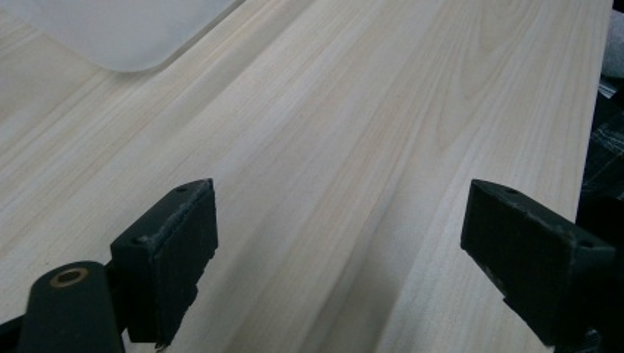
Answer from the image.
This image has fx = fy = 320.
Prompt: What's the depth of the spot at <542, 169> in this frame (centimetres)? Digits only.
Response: 16.1

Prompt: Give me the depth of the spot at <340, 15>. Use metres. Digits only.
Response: 0.190

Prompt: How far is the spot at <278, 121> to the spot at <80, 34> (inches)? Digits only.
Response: 4.2

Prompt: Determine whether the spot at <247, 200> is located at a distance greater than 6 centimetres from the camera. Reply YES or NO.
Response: YES.

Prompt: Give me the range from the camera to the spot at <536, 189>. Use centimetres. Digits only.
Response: 15.6

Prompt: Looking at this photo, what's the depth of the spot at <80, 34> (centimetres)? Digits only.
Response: 15.5

